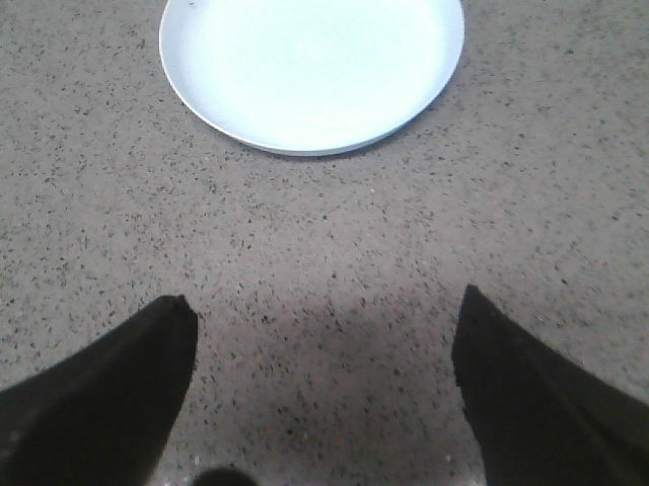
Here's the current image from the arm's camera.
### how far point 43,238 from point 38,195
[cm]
Around 2.8cm.

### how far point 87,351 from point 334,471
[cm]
Around 16.5cm.

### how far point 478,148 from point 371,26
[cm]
Around 11.1cm.

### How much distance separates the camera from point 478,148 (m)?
It's roughly 0.283m from the lens.

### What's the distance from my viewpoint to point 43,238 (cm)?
The depth is 27.2cm.

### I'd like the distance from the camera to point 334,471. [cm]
About 21.8cm.

